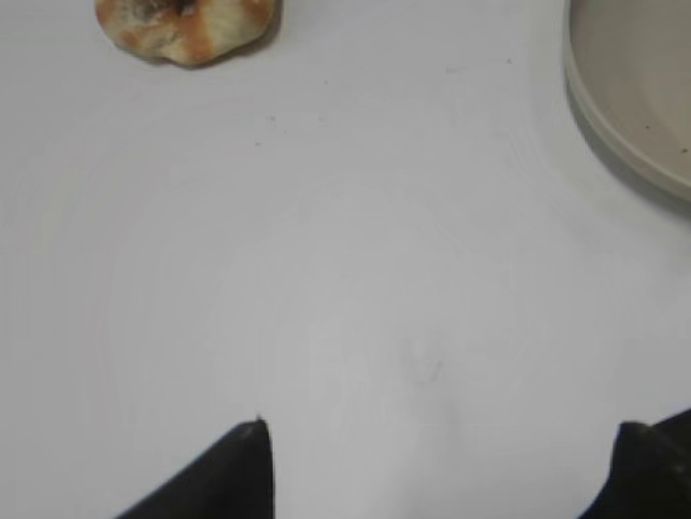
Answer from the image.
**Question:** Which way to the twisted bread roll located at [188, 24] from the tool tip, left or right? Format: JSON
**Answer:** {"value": "left"}

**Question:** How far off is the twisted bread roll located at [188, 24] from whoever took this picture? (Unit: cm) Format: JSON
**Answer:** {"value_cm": 37.7}

